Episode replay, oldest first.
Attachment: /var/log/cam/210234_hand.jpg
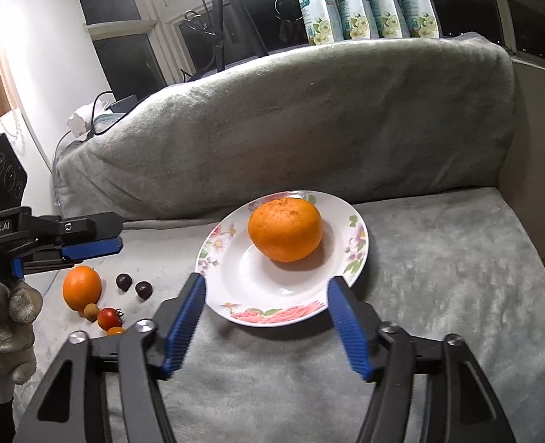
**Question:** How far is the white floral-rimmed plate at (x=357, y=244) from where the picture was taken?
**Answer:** The white floral-rimmed plate at (x=357, y=244) is at a depth of 0.213m.

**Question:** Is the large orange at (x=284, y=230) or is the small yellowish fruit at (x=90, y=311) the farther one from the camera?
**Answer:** Of the two, the large orange at (x=284, y=230) and the small yellowish fruit at (x=90, y=311), the farther is the small yellowish fruit.

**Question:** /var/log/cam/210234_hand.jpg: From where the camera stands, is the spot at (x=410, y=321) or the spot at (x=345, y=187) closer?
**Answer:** Of the two, the spot at (x=410, y=321) and the spot at (x=345, y=187), the one nearest the camera is the spot at (x=410, y=321).

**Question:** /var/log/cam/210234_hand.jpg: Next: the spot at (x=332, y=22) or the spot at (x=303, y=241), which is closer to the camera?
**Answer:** Depth-wise, of the spot at (x=332, y=22) and the spot at (x=303, y=241), the nearer is the spot at (x=303, y=241).

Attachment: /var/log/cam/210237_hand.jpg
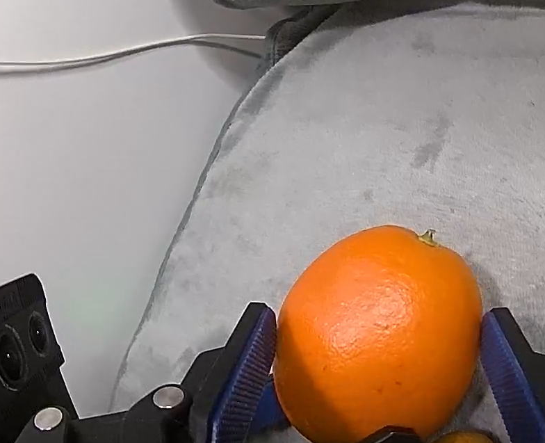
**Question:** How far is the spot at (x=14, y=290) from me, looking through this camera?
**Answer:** The distance between the camera and the spot at (x=14, y=290) comes out to 0.144m.

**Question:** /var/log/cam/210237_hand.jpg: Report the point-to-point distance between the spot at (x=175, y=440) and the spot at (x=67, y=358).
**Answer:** The actual distance between the spot at (x=175, y=440) and the spot at (x=67, y=358) is close to 0.274m.

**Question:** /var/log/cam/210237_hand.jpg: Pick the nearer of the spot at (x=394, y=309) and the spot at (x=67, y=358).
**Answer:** From the camera's viewpoint, the closer of the spot at (x=394, y=309) and the spot at (x=67, y=358) is the spot at (x=394, y=309).

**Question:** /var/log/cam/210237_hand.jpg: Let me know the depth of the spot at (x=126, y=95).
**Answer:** The camera is separated from the spot at (x=126, y=95) by 0.279m.

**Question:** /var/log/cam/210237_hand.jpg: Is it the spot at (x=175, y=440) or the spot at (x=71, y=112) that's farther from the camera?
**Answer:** Ranking the spot at (x=175, y=440) and the spot at (x=71, y=112) by depth, the farther comes out as the spot at (x=71, y=112).

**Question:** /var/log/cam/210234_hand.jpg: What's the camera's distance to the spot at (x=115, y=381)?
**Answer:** The distance between the camera and the spot at (x=115, y=381) comes out to 0.177m.

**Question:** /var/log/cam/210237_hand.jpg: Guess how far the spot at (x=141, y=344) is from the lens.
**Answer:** Seen from the camera, the spot at (x=141, y=344) lies at a depth of 0.299m.

